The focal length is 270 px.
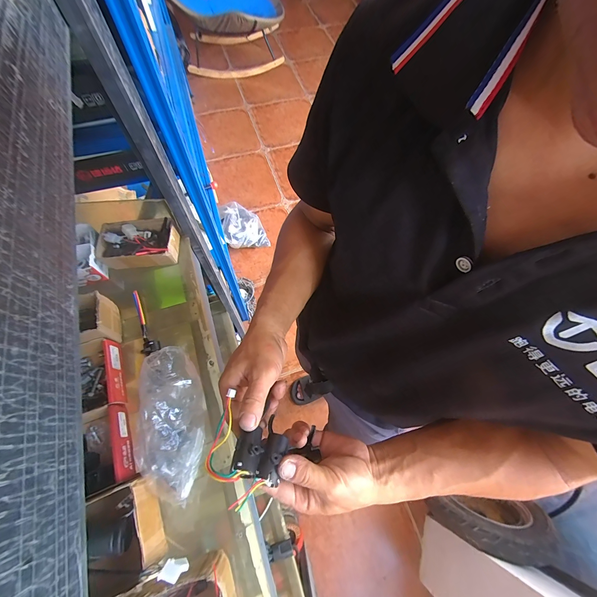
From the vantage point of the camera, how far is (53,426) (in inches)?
4.40

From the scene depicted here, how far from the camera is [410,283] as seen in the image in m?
0.22

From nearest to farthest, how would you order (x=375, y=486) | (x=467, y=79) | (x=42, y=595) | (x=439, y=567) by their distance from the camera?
(x=42, y=595) → (x=467, y=79) → (x=375, y=486) → (x=439, y=567)

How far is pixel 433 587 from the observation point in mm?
889

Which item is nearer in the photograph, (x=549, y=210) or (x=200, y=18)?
(x=549, y=210)

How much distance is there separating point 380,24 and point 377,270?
17.8 cm

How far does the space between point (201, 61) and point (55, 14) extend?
2.25 meters

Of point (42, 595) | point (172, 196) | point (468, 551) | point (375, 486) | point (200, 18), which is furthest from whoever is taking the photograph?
point (200, 18)

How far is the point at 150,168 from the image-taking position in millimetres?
413

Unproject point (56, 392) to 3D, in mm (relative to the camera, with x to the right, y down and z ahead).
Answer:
(-107, 41, 119)

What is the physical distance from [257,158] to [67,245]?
174.6 cm

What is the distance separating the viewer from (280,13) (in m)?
1.91

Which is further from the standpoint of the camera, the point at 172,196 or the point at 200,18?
the point at 200,18

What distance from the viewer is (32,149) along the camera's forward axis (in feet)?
0.49

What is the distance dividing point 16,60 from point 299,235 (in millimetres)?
285

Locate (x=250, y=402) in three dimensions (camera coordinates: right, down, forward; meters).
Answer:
(-0.048, 0.106, 0.273)

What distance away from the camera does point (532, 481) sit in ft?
0.87

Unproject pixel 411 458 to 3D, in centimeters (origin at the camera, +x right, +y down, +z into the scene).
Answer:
(12.3, 17.5, 29.4)

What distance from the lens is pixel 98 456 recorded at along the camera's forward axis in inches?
15.74

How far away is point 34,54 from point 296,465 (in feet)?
1.25

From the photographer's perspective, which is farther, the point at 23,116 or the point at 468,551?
the point at 468,551

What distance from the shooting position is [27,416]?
101 millimetres

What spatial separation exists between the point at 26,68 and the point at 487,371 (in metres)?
0.37
